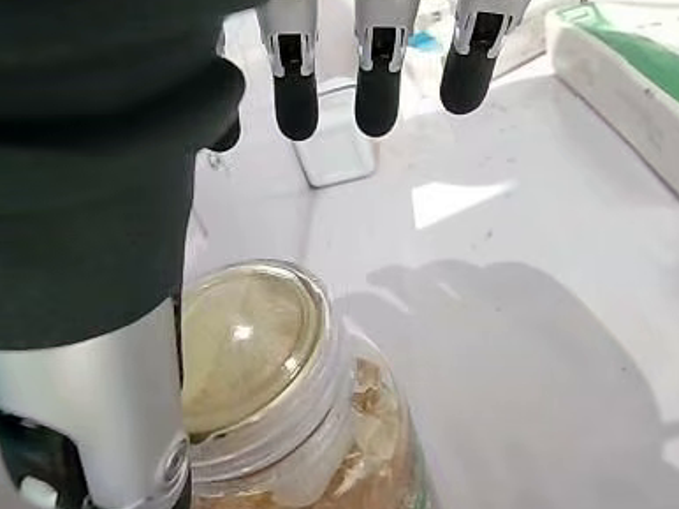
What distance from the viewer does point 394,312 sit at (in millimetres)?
237

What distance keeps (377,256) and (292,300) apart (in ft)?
0.48

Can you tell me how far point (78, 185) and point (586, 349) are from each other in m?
0.19

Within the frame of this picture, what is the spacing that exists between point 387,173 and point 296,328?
0.22 metres

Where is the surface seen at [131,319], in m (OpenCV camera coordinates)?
(-0.024, 0.008, 0.063)

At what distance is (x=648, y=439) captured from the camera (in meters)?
0.16

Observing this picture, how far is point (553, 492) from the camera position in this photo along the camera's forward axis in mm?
162

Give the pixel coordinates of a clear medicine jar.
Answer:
[262, 397]

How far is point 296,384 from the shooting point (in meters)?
0.11

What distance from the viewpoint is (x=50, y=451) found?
6.6cm

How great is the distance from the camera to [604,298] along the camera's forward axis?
206 millimetres

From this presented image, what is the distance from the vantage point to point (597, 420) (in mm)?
174

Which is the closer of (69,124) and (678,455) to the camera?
(69,124)

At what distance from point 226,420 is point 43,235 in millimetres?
67

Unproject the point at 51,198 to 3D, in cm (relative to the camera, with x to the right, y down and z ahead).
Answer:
(-2.6, -0.5, 5.0)

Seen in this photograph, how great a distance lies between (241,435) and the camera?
0.11 meters
